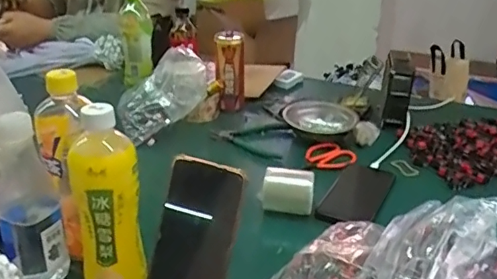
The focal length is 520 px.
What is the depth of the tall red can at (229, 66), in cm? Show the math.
Edges: (228, 30), (233, 111)
Physical size ≈ 15.6 cm
Apparent size = √((233 − 228)² + (111 − 30)²) = 81 px
Distance from the camera = focal length × physical size / apparent size = 520 × 15.6 / 81 = 100.1 cm
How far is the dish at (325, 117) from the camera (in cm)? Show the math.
Edges: (281, 113), (359, 120)
Physical size ≈ 14.2 cm
Apparent size = √((359 − 281)² + (120 − 113)²) = 78 px
Distance from the camera = focal length × physical size / apparent size = 520 × 14.2 / 78 = 94.7 cm
